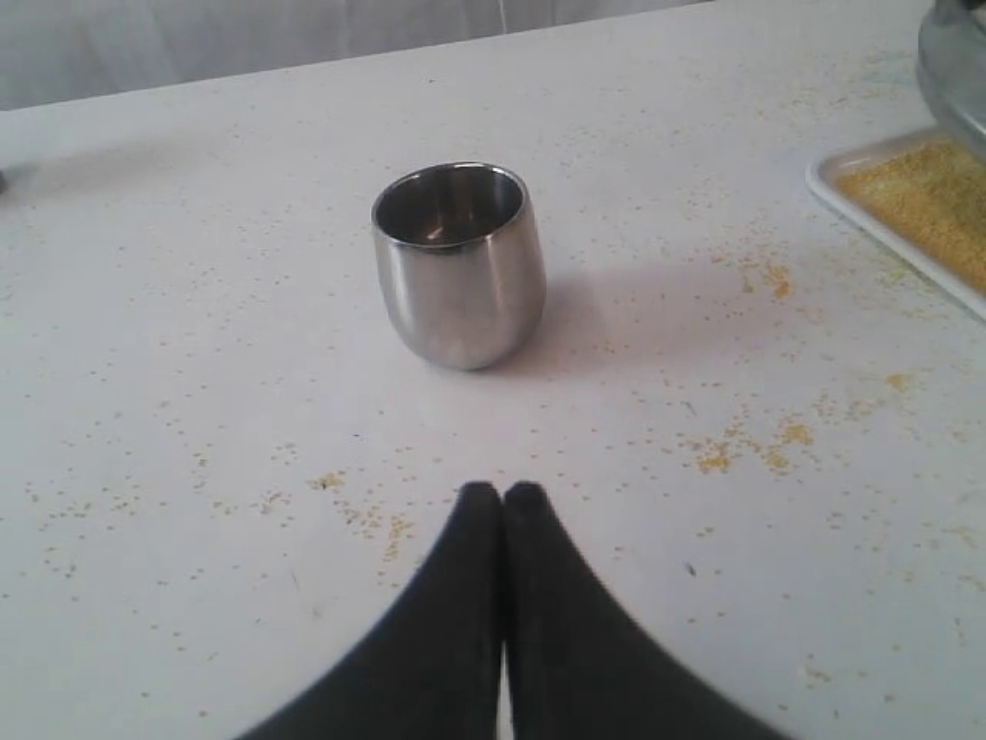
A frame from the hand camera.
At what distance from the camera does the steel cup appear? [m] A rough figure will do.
0.30
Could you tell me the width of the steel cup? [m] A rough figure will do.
0.07
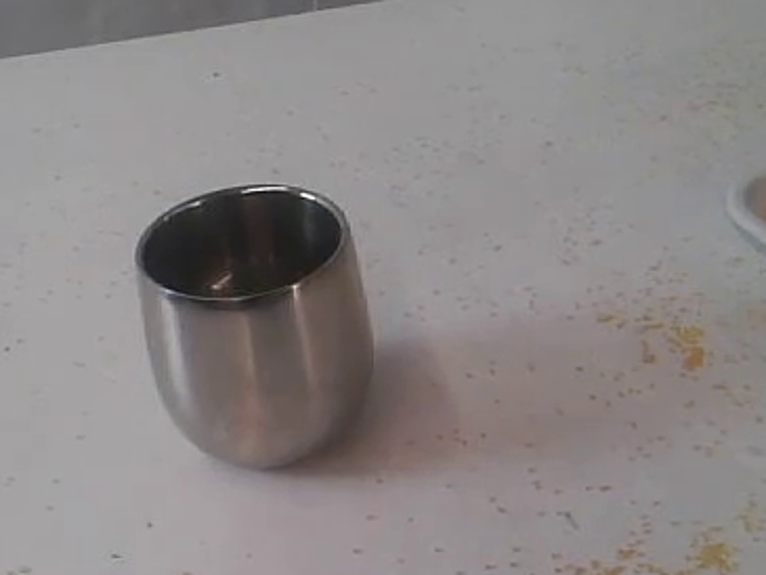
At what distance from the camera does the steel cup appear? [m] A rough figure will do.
0.30
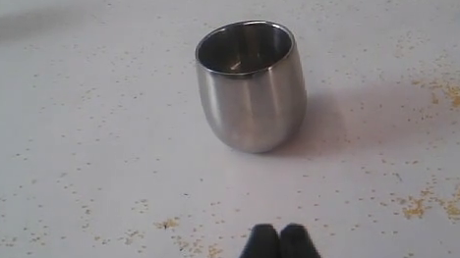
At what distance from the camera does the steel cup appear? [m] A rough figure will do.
0.30
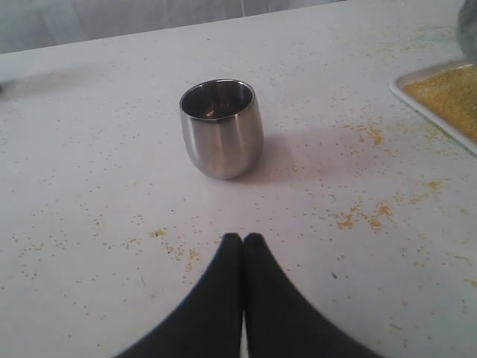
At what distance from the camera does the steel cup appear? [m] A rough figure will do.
0.31
